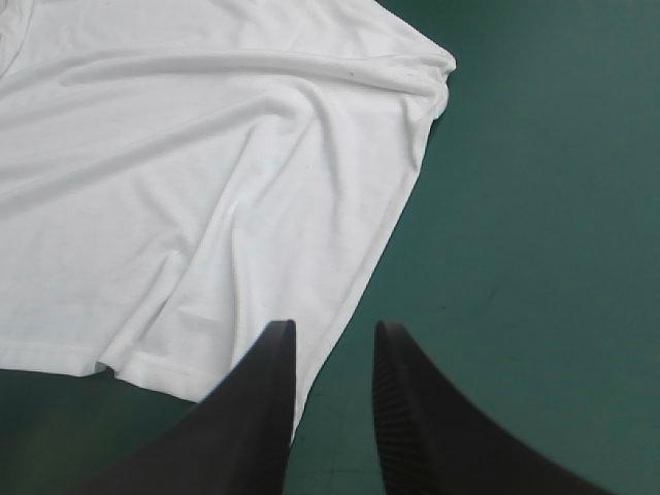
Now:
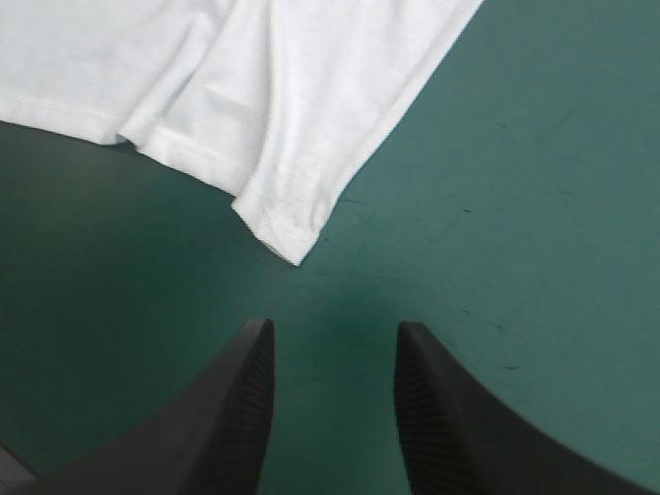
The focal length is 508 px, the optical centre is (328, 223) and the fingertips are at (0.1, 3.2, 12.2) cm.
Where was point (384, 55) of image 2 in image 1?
[331, 262]
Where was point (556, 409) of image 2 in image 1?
out of view
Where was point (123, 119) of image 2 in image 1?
[102, 349]
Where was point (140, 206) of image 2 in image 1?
[118, 431]
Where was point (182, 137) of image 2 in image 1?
[157, 358]
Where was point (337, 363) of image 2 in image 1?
out of view
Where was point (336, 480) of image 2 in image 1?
out of view
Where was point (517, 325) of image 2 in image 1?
out of view
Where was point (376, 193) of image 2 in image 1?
[343, 384]
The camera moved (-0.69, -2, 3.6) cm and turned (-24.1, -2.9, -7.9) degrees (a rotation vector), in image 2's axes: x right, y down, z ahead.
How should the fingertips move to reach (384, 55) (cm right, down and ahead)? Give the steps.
Match in image 1: (331, 262)
Lens distortion: small
Without the rotation = (331, 262) rotated by (24.1, 2.9, 7.9) degrees = (368, 44)
Disparity in x = 368 - 384 = -16 px
Pixels from centre = 368 - 328 = 40 px
Depth = (focal length * move right - pixels from centre * move ahead) / disparity = (508 * (-0.69) - 40 * 3.6) / (-16) = (-350.52 - 144) / (-16) = -494.52 / (-16) = 30.9 cm
Right of the camera = (x - centre x) * depth / focal length = (384 - 328) * 30.9 / 508 = 3.4 cm
Down from the camera = (y - centre y) * depth / focal length = (55 - 223) * 30.9 / 508 = -10.2 cm
Offset = (right, down, depth) - fingertips = (3.4, -10.2, 30.9) - (0.1, 3.2, 12.2) = (3.3, -13.4, 18.7) cm
Is that point where the fingertips would close? no
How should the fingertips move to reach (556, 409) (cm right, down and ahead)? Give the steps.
Match in image 1: out of view, so can't triangulate
Depth by eye ~ 27.9 cm
Right of the camera ~ 12.3 cm
Down from the camera ~ 10.1 cm
Offset = (right, down, depth) - fingertips = (12.3, 10.1, 27.9) - (0.1, 3.2, 12.2) = (12.2, 6.9, 15.7) cm
Is that point where the fingertips would close? no
